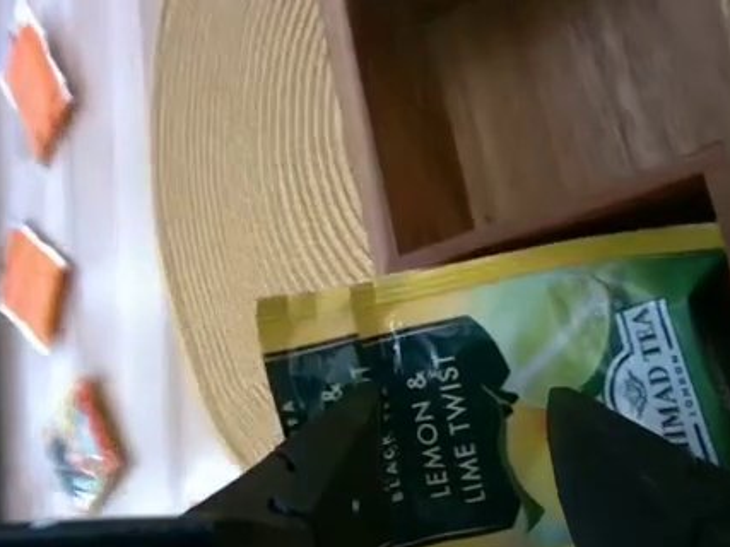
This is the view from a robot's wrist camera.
With columns numbered from the left edge, is the column shift that would bring the brown three-compartment wooden tray seen at column 556, row 103 to the centre negative or positive?
Answer: negative
Assuming grippers parked at each side edge of the image and the closer one picks things up, will the left gripper pick up the green-and-yellow tea sachet seen at column 561, row 332?
Answer: no
